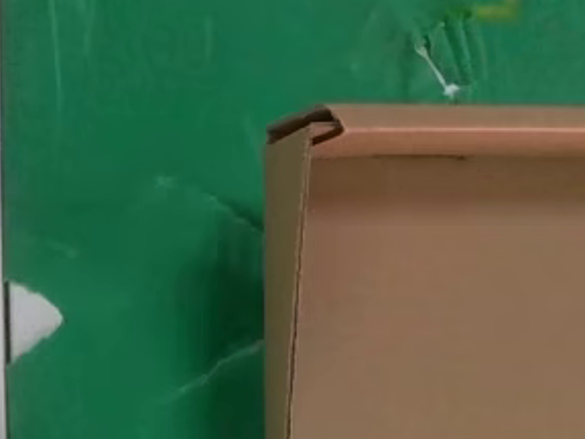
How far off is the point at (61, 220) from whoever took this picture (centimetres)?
Maybe 25.5 centimetres.
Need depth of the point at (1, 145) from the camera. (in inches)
The camera is 9.8 inches from the point at (1, 145).
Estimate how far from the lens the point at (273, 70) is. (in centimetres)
The point at (273, 70) sits about 29.2 centimetres away.
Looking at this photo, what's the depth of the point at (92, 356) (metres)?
It's roughly 0.255 metres from the lens.
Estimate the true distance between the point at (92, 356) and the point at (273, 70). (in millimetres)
approx 120 millimetres
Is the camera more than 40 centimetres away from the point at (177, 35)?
No.
